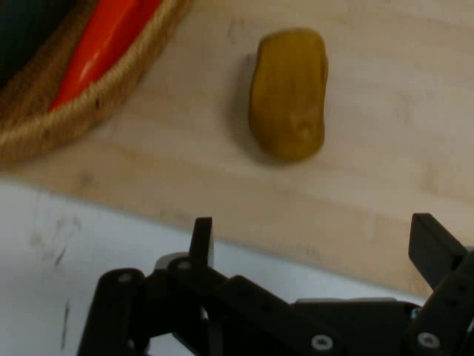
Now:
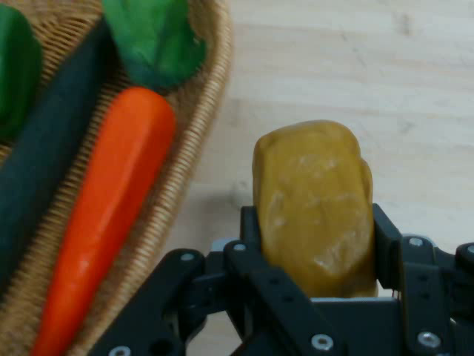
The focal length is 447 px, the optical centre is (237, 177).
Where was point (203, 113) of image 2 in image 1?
out of view
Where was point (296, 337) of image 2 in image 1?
on the gripper
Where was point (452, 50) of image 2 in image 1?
out of view
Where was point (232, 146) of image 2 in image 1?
out of view
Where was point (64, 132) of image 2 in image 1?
out of view
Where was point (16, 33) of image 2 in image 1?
out of view
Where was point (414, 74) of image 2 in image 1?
out of view
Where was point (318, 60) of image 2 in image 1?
out of view
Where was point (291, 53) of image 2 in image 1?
out of view
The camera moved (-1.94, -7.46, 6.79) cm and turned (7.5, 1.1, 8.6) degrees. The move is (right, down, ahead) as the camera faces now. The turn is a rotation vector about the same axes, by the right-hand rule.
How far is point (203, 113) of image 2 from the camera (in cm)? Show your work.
In image 1: out of view, so can't triangulate
Depth: about 25.7 cm
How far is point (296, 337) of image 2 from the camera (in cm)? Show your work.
In image 1: it moves with the camera, so can't triangulate
Depth: about 9.5 cm
